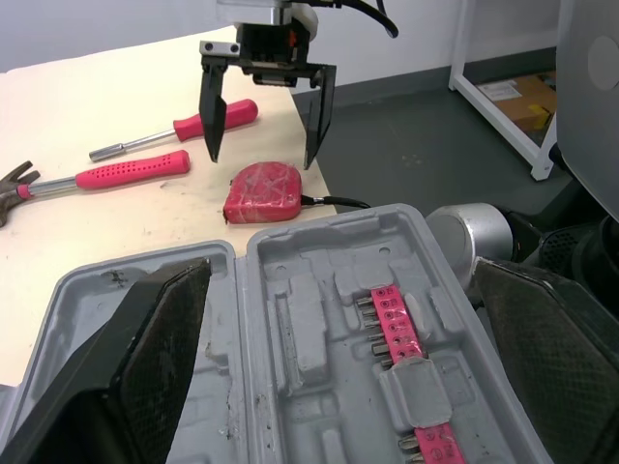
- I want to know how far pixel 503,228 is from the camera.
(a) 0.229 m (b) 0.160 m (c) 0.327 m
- c
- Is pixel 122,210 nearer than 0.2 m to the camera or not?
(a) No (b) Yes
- a
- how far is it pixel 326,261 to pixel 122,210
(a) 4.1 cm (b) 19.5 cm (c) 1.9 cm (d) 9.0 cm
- b
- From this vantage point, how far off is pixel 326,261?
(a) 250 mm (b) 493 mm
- a
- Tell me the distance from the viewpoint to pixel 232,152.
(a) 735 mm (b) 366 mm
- b
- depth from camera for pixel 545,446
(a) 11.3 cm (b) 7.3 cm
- b
